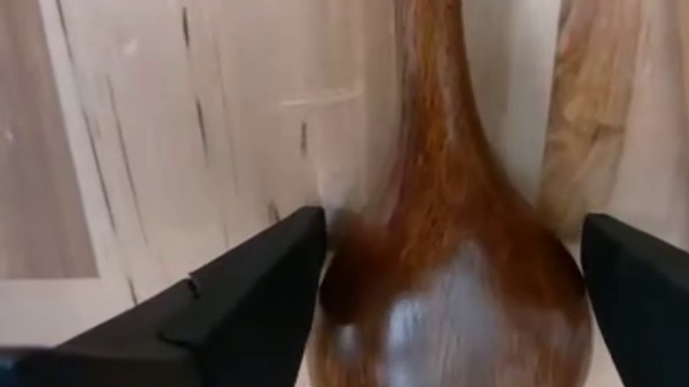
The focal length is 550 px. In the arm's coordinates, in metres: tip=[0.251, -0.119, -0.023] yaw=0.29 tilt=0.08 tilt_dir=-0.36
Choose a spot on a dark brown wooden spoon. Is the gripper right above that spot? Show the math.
Dark brown wooden spoon: pixel (442, 300)
Where the gripper would land: (453, 247)
Error right in the picture ≈ -0.005 m
Error up in the picture ≈ 0.005 m, ignoring height (the point only appears below the landing spot because of the viewpoint)
Picture right, in the arm's axes = (cos(yaw), sin(yaw)) = (cos(0.29), sin(0.29)) = (0.958, 0.286)
Picture up, in the arm's axes = (-sin(yaw), cos(yaw)) = (-0.286, 0.958)
Move = error right × picture right + error up × picture up = -0.005 × (0.958, 0.286) + 0.005 × (-0.286, 0.958) = (-0.006, 0.003) m
Target = tip + move = (0.251, -0.119) + (-0.006, 0.003) = (0.245, -0.116) m
Distance to move = √((-0.006)² + 0.003²) = 0.007 m
Lined up (within 0.02 m)? 0.007 < 0.02, so yes
